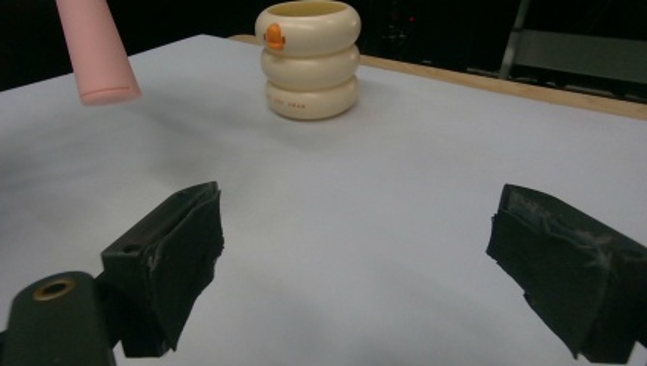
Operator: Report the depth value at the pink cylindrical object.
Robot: The camera is 181 mm from the pink cylindrical object.
